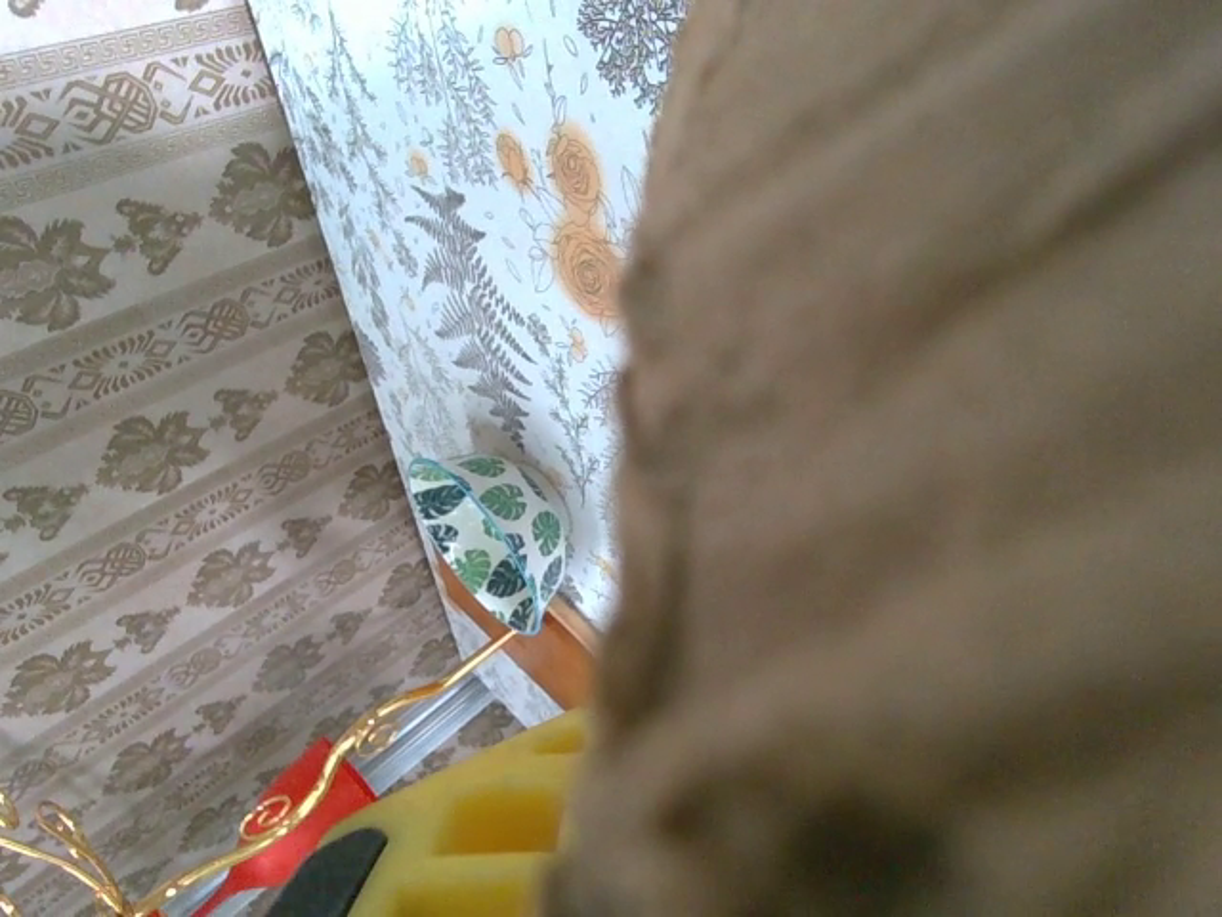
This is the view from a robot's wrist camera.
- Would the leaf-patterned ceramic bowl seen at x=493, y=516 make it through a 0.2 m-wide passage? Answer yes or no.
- yes
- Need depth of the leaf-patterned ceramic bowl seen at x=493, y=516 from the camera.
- 38.8 cm from the camera.
